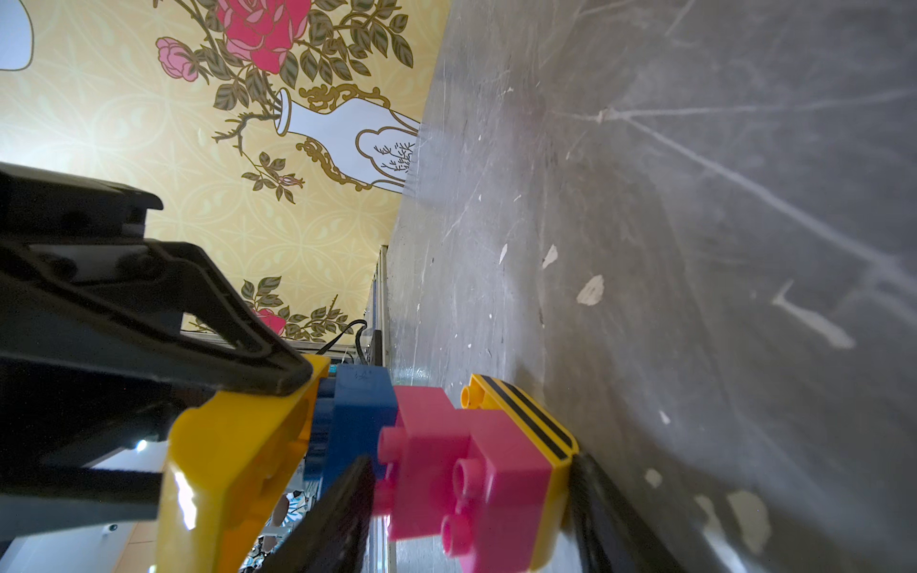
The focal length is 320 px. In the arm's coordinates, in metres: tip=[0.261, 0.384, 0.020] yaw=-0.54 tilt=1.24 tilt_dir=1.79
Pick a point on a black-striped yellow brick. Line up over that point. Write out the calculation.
Black-striped yellow brick: at (526, 417)
Where the gripper would land: (471, 472)
Gap right in the picture ~ -0.007 m, after correcting for the viewing angle (in raw pixels, the point is right of the landing spot)
Gap up in the picture ~ 0.013 m
Picture right, in the arm's axes = (cos(yaw), sin(yaw)) = (cos(-0.54), sin(-0.54)) = (0.858, -0.514)
Picture up, in the arm's axes = (-sin(yaw), cos(yaw)) = (0.514, 0.858)
Move = gap right * picture right + gap up * picture up = -0.007 * (0.858, -0.514) + 0.013 * (0.514, 0.858) = (0.001, 0.015) m
Target = tip + move = (0.261, 0.384) + (0.001, 0.015) = (0.262, 0.399) m
Distance to move = sqrt(0.001**2 + 0.015**2) = 0.015 m
Lined up to begin with (within 0.02 m)? 0.015 < 0.02, so yes
